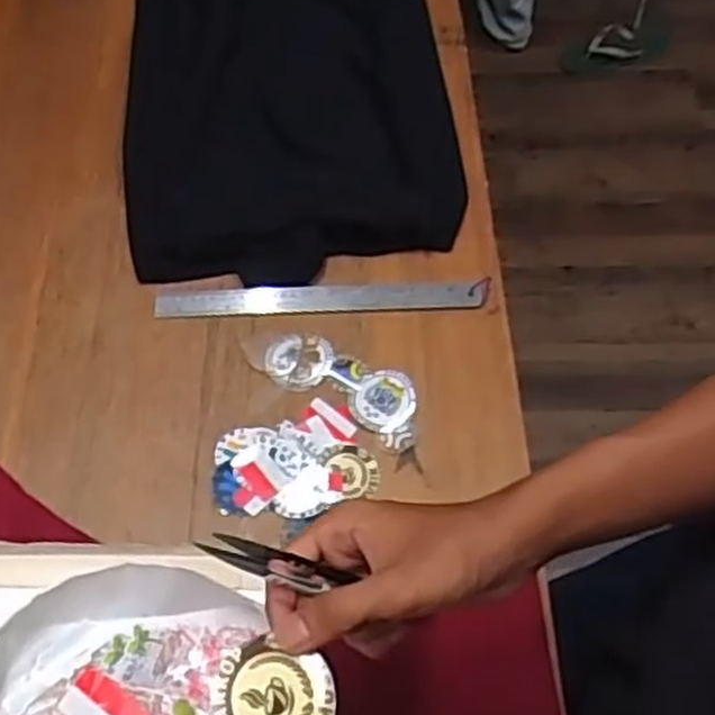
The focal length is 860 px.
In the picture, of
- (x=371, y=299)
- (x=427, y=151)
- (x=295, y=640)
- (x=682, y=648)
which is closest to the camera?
(x=295, y=640)

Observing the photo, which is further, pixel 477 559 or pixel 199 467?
pixel 199 467

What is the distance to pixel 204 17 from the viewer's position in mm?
1022

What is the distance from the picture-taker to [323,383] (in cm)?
82.9

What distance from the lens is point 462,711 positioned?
2.314 feet

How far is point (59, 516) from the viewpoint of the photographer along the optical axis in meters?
0.739

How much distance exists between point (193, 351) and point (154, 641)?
354mm

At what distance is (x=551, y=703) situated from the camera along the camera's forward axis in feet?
2.325

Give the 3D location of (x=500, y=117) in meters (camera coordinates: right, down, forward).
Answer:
(0.322, -0.547, 1.989)

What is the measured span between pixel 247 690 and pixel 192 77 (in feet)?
2.494

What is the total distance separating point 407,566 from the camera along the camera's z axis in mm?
419

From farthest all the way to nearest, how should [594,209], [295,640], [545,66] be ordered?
[545,66] → [594,209] → [295,640]

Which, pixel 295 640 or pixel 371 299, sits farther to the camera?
pixel 371 299

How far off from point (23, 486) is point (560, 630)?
18.60 inches

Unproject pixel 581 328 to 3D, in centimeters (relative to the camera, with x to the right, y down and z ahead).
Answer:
(44.9, -5.8, 177.4)

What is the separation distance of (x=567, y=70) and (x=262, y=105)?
138.6 cm

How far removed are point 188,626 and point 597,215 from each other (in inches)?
62.60

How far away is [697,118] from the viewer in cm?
208.8

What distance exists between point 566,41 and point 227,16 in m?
1.405

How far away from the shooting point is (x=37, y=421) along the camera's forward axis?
31.25 inches

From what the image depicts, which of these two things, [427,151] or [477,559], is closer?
[477,559]

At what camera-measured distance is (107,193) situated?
909mm

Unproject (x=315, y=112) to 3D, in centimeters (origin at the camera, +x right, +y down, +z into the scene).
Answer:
(-4.9, -27.3, 96.1)
